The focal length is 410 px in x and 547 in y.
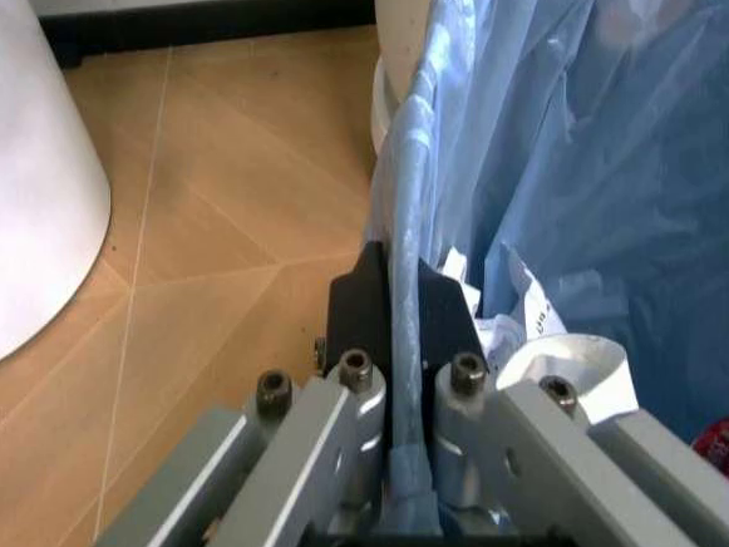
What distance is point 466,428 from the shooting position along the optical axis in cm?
8.9

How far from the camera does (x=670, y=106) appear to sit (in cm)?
18.8

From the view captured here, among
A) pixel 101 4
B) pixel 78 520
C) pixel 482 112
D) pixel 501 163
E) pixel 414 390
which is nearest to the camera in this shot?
pixel 414 390

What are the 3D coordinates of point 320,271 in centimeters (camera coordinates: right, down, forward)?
(-6.0, -0.2, 55.5)

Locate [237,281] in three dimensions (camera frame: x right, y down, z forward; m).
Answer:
(-0.170, 0.008, 0.540)

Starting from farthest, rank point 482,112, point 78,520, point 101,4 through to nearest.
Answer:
1. point 101,4
2. point 78,520
3. point 482,112

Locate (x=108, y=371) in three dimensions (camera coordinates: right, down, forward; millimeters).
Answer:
(-304, 88, 473)

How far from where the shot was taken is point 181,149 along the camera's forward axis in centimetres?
65.0

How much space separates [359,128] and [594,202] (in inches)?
19.95

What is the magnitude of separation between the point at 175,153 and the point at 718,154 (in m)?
0.664

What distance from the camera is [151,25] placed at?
29.42 inches

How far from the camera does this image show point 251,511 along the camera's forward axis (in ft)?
0.211

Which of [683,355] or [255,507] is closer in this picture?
[255,507]

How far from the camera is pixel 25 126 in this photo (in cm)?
40.9

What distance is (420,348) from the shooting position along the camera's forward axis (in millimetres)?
97

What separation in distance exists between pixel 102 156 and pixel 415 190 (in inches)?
27.61

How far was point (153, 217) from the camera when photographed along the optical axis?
1.915ft

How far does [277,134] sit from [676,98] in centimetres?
57.7

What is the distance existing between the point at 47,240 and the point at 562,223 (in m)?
0.528

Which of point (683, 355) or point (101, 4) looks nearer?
point (683, 355)

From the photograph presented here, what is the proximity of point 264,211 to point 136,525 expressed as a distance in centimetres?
55.6

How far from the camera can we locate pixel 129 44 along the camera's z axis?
758mm

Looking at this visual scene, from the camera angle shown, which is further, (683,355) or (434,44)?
(683,355)
